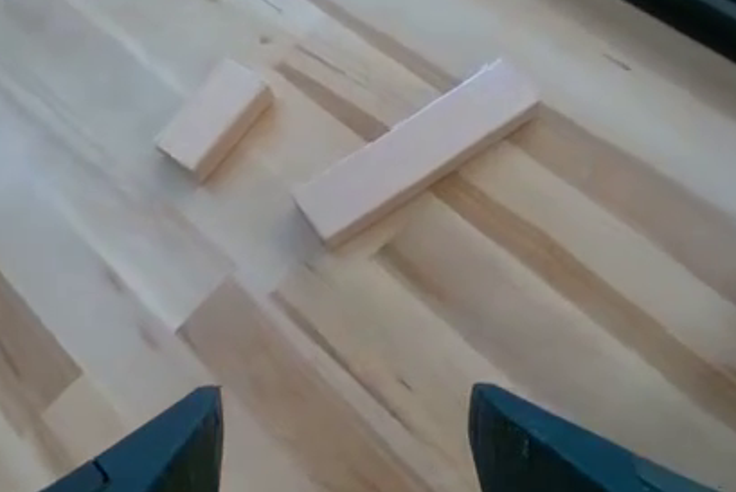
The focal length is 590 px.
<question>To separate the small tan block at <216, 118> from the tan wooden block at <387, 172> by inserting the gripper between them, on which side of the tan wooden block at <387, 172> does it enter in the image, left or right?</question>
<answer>left</answer>
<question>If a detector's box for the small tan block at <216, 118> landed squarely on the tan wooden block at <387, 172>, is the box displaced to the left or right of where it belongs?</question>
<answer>right</answer>
